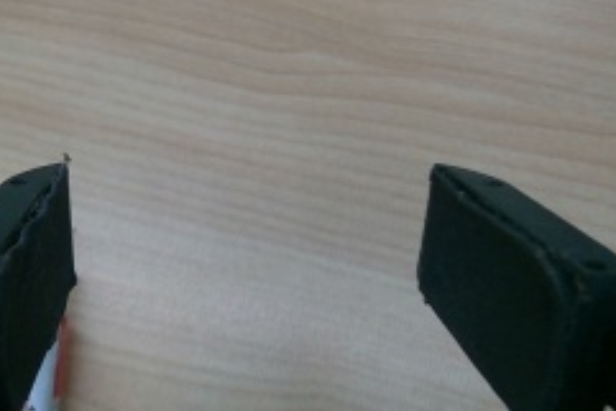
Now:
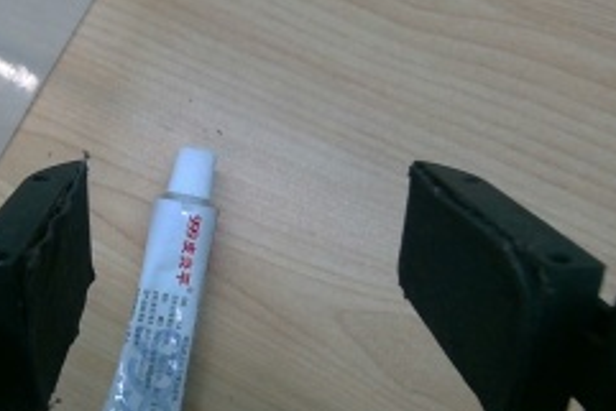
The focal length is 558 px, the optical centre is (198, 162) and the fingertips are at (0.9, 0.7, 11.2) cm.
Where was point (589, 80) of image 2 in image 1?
[462, 115]
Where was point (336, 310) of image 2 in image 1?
out of view
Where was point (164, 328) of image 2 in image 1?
out of view
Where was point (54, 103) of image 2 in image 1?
out of view
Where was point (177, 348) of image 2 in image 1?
out of view
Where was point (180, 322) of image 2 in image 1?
out of view
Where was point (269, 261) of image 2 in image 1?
[142, 370]
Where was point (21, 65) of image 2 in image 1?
out of view
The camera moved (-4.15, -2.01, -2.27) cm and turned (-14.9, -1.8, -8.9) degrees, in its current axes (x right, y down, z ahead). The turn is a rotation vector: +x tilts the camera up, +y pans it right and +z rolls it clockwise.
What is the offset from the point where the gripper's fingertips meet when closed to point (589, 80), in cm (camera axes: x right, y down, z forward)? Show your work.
Same point in image 1: (462, 115)
Lens distortion: small
Without the rotation = (462, 115) rotated by (14.9, 1.8, 8.9) degrees = (513, 8)
Parallax in x = 513 - 589 = -76 px
Pixels from centre = 513 - 198 = 315 px
Depth = (focal length * move right - pixels from centre * move ahead) / parallax = (558 * (-4.15) - 315 * (-2.27)) / (-76) = (-2315.7 - (-715.05)) / (-76) = -1600.65 / (-76) = 21.1 cm
Right of the camera ~ 14.9 cm
Down from the camera ~ -3.2 cm
Offset = (right, down, depth) - fingertips = (14.9, -3.2, 21.1) - (0.9, 0.7, 11.2) = (14.0, -3.9, 9.9) cm
Is that point where the fingertips would close? no
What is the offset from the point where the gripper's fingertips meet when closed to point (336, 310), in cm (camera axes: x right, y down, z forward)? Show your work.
Same point in image 1: out of view, so can't triangulate
Depth by eye ~ 18.9 cm
Right of the camera = (x - centre x) * depth / focal length = (336 - 198) * 18.9 / 558 = 4.7 cm
Down from the camera = (y - centre y) * depth / focal length = (310 - 162) * 18.9 / 558 = 5.0 cm
Offset = (right, down, depth) - fingertips = (4.7, 5.0, 18.9) - (0.9, 0.7, 11.2) = (3.8, 4.3, 7.7) cm
Is that point where the fingertips would close? no
